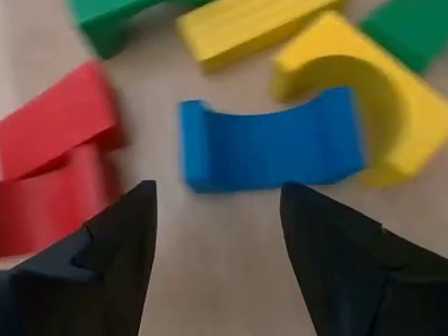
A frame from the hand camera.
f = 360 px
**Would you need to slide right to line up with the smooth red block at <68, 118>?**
no

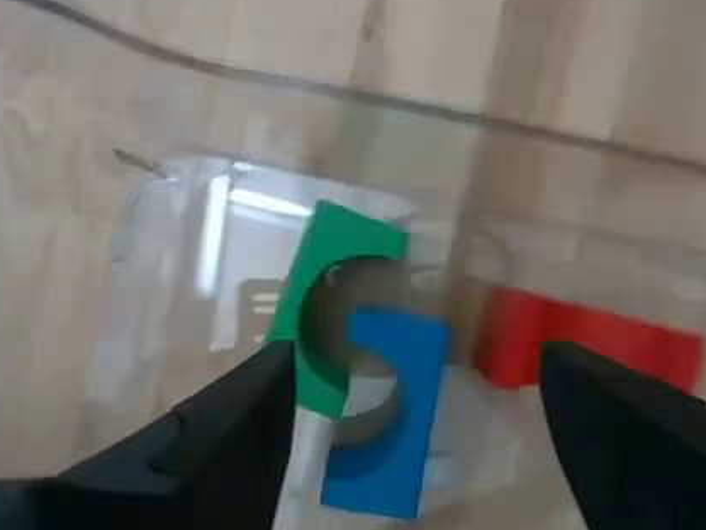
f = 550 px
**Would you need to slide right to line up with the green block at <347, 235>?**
no

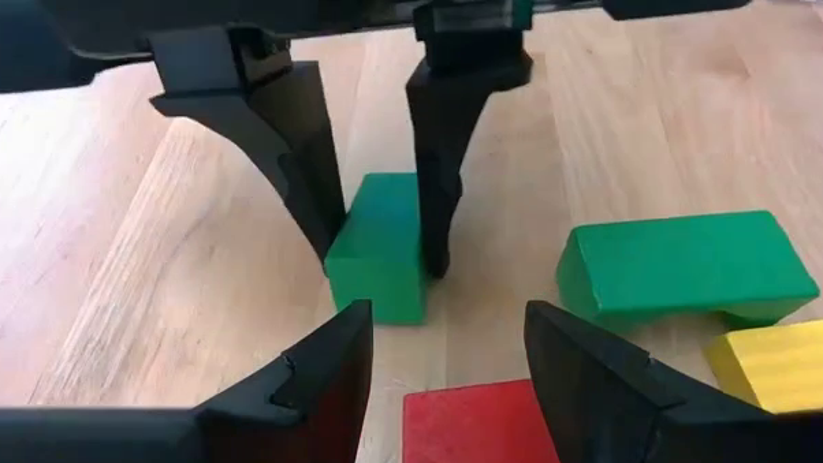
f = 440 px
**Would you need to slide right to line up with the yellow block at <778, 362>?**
yes

